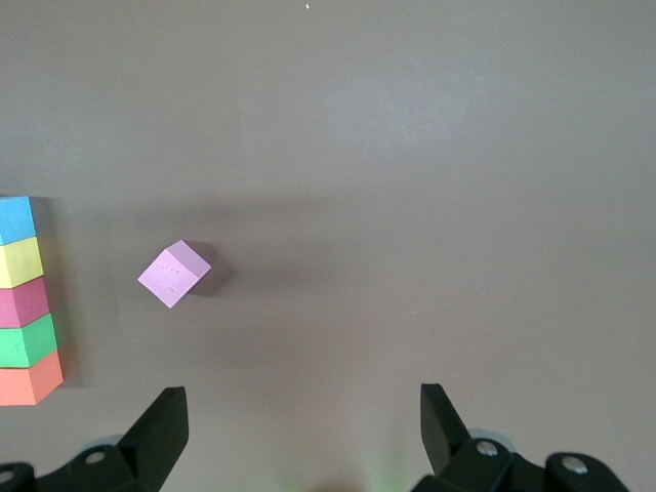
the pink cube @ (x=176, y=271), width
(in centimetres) It measures about 8cm.
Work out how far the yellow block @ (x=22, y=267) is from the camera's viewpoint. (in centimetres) Somewhere near 56cm.
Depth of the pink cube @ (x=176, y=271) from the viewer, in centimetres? The pink cube @ (x=176, y=271) sits about 54cm away.
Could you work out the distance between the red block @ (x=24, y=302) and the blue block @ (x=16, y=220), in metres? It comes to 0.12m.
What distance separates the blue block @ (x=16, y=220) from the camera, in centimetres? That's 55cm.
